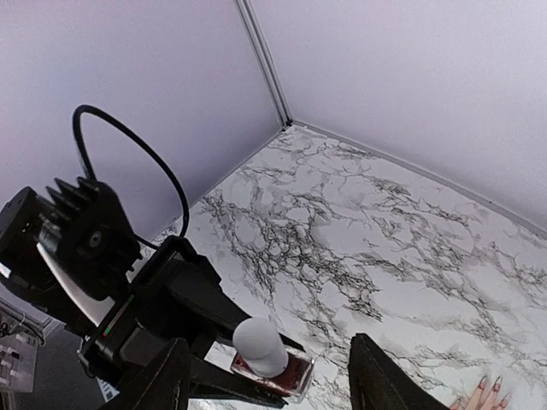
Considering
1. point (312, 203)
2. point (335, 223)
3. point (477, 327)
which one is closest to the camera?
point (477, 327)

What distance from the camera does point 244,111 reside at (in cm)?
84.0

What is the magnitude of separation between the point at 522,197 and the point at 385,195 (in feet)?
0.991

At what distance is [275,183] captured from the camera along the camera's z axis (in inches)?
28.82

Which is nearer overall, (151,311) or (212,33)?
(151,311)

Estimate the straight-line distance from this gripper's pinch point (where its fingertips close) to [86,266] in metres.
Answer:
0.078

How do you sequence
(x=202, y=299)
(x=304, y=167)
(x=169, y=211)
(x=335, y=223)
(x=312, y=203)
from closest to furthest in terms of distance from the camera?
(x=202, y=299), (x=335, y=223), (x=312, y=203), (x=304, y=167), (x=169, y=211)

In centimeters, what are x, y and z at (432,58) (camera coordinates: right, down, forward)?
(29.8, -25.7, 42.6)

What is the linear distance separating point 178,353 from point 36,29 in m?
0.682

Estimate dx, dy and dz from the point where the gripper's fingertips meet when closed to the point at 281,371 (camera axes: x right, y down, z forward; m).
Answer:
(0.005, 0.018, 0.014)

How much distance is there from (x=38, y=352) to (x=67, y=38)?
823mm

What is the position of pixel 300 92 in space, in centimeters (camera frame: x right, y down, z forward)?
(9.8, -31.5, 80.4)

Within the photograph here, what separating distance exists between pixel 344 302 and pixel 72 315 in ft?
1.350

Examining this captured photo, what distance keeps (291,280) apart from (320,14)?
0.563 m

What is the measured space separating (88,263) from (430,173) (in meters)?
0.664

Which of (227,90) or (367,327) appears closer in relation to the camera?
(367,327)

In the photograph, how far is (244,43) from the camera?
749 mm

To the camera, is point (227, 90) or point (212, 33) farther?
point (227, 90)

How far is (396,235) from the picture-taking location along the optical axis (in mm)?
526

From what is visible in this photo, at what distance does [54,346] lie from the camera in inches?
23.42

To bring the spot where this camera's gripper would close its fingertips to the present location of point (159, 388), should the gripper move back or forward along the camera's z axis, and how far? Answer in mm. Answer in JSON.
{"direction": "back", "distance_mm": 31}

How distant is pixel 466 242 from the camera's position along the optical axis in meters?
0.459

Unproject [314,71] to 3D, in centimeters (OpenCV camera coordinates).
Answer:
(12.4, -33.4, 69.5)

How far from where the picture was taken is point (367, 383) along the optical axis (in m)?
0.071

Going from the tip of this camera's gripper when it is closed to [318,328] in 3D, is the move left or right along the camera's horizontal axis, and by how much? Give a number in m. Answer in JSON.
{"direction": "right", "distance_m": 0.087}

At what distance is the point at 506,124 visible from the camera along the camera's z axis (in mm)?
382

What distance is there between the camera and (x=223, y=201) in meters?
0.753
